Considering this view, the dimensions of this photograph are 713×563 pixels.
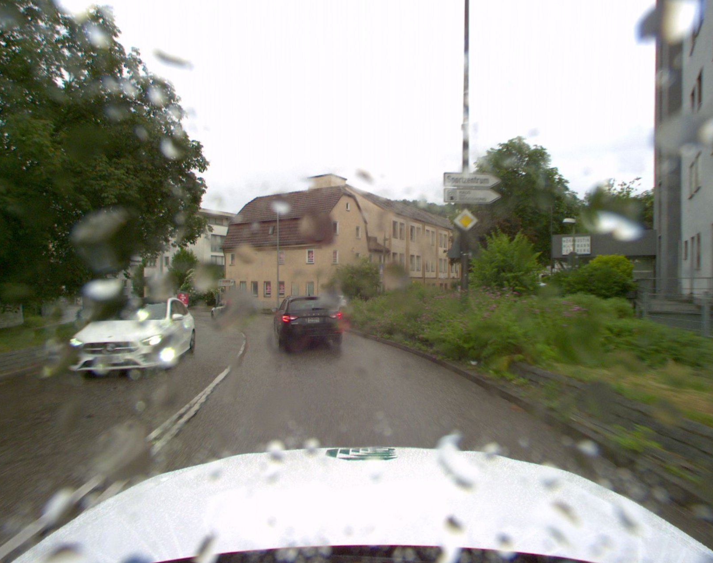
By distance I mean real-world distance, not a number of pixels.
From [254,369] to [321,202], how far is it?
34.4 metres

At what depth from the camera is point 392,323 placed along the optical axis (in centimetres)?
1263

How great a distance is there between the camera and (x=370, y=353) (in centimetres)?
999

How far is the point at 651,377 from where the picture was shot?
16.3 ft

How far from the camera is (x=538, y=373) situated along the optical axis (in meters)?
5.80

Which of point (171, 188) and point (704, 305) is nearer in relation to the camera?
point (704, 305)

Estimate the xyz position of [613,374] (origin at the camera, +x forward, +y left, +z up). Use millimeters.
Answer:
(5319, -3196, -1139)

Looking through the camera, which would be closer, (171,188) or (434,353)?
(434,353)

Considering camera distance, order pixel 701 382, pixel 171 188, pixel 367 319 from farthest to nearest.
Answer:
1. pixel 367 319
2. pixel 171 188
3. pixel 701 382

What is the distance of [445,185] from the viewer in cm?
1023

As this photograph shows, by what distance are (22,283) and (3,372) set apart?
5.26 metres

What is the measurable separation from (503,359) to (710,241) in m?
10.9

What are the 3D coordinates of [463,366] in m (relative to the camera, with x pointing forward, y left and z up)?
(7.51, -1.88, -1.46)

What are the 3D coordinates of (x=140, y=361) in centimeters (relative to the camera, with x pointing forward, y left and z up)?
(856, 436, -159)

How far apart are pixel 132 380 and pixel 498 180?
915 centimetres

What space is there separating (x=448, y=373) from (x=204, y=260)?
182 ft

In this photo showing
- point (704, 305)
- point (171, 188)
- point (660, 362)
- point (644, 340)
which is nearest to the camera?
point (660, 362)

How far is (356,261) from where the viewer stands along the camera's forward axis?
4369 centimetres

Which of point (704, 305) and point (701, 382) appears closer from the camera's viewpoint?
point (701, 382)

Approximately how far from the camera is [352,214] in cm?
4305

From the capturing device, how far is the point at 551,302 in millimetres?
7475

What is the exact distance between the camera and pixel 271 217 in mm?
43602

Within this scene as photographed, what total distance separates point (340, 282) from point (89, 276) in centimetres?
2662
